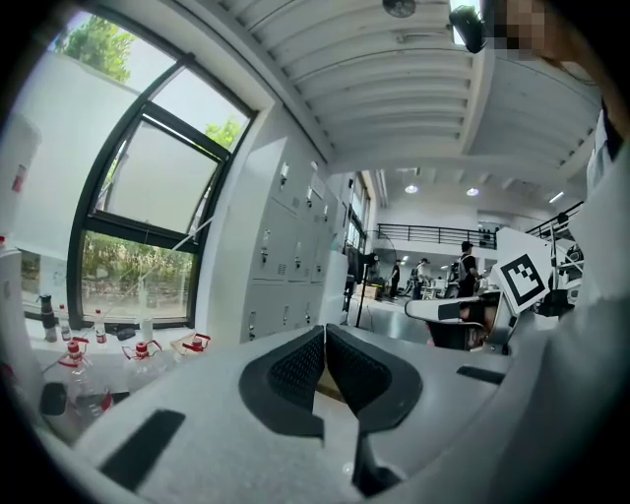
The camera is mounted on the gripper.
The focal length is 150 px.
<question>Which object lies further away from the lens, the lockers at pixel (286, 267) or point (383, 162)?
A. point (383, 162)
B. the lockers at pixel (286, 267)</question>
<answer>A</answer>
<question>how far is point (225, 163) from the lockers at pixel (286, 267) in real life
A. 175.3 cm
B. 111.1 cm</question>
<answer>B</answer>
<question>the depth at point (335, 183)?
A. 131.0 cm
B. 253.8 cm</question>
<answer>B</answer>
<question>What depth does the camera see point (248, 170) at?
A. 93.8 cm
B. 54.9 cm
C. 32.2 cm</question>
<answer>A</answer>
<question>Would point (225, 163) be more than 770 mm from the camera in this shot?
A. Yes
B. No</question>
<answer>A</answer>
